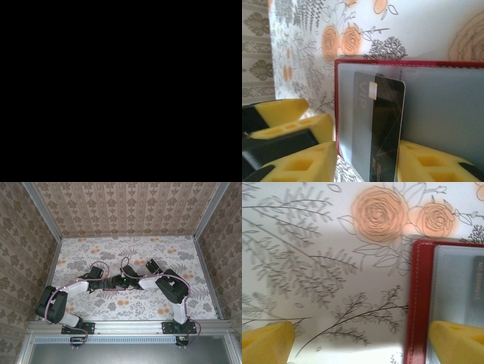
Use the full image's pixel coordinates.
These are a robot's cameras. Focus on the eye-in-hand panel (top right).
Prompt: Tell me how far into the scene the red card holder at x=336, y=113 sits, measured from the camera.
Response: around 16.5 centimetres

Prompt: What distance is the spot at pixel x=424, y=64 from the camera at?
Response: around 8.2 centimetres

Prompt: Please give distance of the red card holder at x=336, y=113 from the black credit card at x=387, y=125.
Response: around 8.3 centimetres

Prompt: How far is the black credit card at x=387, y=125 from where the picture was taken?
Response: around 9.5 centimetres

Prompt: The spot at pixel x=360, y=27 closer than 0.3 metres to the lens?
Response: yep

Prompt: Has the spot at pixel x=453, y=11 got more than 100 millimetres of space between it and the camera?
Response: nope

